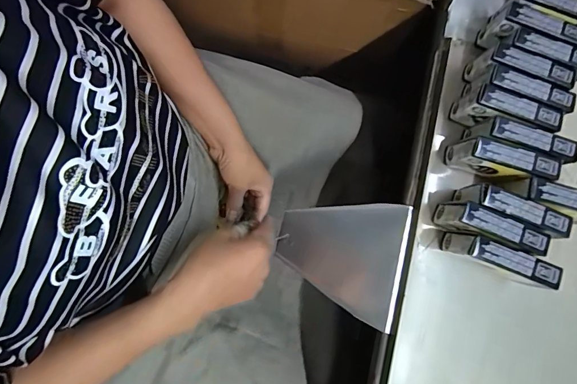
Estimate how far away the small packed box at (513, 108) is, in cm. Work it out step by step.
Edge pixels: (452, 106), (562, 115)
Actual size ≈ 10.2 cm
Size in pixels = √((562 - 452)² + (115 - 106)²) = 110 px
Focal length ≈ 370 px
Distance = focal length · actual size / size in pixels = 370 · 10.2 / 110 = 34.3 cm
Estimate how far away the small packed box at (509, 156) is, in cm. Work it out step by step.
Edge pixels: (447, 147), (557, 178)
Actual size ≈ 10.4 cm
Size in pixels = √((557 - 447)² + (178 - 147)²) = 114 px
Distance = focal length · actual size / size in pixels = 370 · 10.4 / 114 = 33.8 cm
